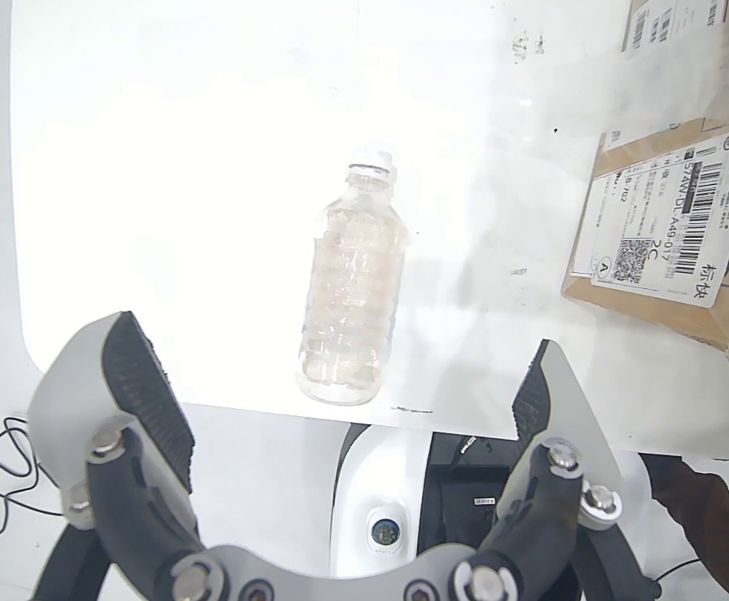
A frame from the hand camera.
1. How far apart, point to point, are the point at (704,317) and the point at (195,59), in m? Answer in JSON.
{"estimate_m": 0.367}
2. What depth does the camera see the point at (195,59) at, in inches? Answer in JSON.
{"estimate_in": 11.7}
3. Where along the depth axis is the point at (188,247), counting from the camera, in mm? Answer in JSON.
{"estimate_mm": 319}
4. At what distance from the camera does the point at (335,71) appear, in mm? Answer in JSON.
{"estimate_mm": 300}
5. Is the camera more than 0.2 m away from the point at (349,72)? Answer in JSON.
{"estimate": true}
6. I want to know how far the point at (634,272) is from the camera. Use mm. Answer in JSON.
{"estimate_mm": 237}
